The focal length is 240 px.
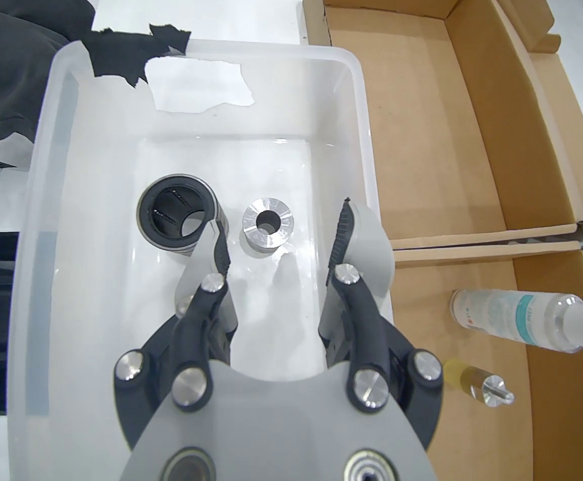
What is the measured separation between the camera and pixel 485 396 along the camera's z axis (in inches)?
7.32

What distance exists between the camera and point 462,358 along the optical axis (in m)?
0.236

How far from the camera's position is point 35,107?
32.0 centimetres

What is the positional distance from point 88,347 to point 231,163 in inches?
7.45

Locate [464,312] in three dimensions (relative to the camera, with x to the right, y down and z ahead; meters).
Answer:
(0.161, 0.068, 0.222)

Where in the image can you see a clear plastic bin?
(41, 206)

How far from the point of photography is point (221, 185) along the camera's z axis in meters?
0.230

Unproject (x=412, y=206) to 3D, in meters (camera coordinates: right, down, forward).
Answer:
(0.128, -0.036, 0.251)

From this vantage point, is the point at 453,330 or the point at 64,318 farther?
the point at 453,330

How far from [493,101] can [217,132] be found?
31.7cm

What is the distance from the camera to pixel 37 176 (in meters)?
0.121

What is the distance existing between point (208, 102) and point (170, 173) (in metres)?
0.077

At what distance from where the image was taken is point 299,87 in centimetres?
17.8

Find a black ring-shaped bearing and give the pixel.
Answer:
(175, 212)

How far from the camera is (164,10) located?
0.812 feet

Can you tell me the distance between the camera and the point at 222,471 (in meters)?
0.048

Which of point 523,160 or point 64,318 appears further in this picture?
point 523,160

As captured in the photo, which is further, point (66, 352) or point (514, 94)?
point (514, 94)

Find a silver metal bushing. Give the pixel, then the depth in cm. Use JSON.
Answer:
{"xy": [269, 225], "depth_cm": 19.6}

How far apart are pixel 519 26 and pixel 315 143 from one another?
38.9 cm
